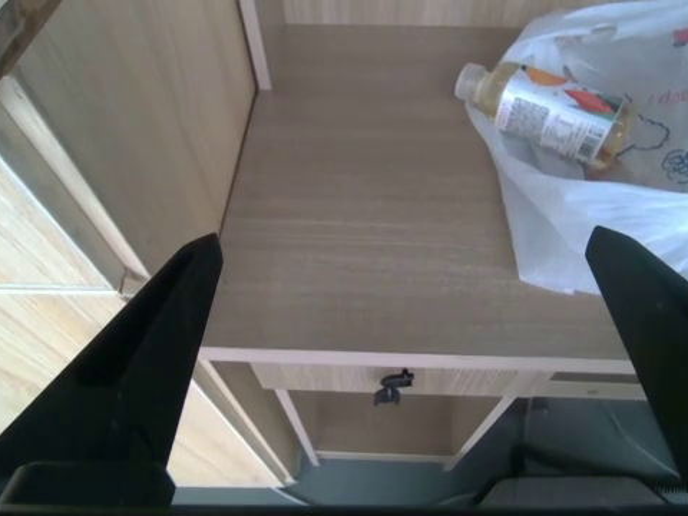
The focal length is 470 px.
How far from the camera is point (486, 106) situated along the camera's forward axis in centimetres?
48.3

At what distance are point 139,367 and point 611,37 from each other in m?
0.525

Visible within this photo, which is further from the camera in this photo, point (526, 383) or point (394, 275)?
point (526, 383)

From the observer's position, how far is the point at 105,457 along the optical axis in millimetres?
76

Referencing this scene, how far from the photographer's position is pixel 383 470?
3.126 ft

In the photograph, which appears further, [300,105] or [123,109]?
[300,105]

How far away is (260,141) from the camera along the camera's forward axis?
19.88 inches

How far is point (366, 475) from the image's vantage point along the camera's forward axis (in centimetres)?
95.0

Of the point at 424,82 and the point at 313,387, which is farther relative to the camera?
the point at 424,82

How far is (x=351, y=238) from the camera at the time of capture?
0.431 meters

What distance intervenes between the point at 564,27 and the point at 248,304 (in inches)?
15.78

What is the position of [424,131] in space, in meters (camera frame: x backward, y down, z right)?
(-0.511, -0.134, 0.085)

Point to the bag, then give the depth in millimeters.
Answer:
(631, 187), 311 millimeters

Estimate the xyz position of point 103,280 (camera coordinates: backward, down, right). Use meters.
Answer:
(-0.272, 0.013, -0.135)

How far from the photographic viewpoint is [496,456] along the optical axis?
0.962m

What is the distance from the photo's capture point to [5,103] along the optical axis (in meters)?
0.190

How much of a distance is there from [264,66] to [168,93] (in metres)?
0.229

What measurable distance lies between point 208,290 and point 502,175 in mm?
384

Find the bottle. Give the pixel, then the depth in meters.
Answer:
(552, 116), 0.451 meters
